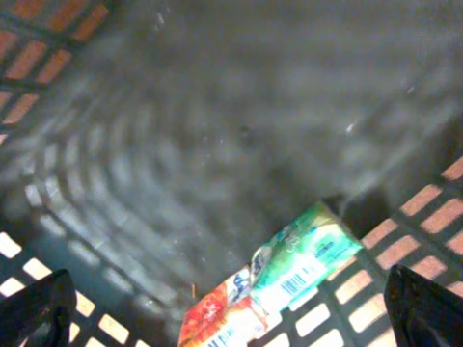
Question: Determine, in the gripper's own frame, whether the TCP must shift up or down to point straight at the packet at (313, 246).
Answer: Down.

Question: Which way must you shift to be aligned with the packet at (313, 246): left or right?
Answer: Right.

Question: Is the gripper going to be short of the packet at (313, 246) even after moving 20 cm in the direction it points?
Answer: No.

